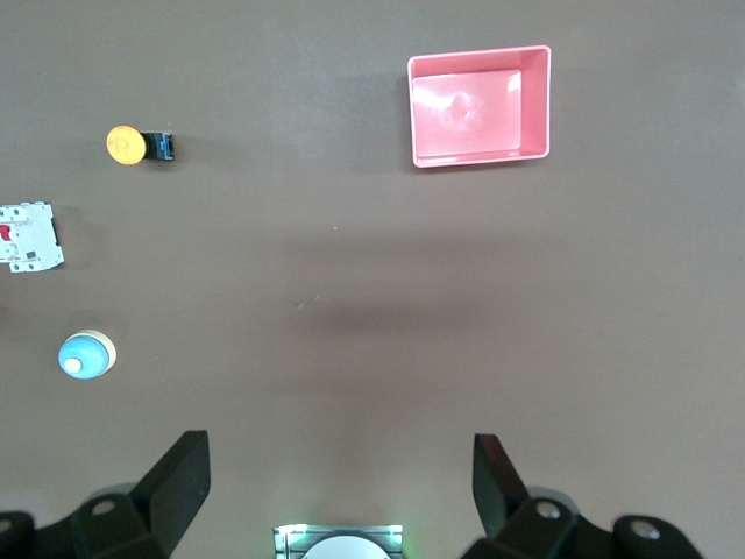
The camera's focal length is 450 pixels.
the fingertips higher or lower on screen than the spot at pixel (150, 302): lower
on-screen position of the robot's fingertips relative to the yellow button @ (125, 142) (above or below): below
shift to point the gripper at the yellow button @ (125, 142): left: 24.4 centimetres, up: 16.7 centimetres
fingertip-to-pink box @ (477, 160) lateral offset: right: 13.2 centimetres
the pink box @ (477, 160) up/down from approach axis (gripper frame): up: 15.7 centimetres
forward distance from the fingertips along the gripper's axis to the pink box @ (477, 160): 37.1 centimetres
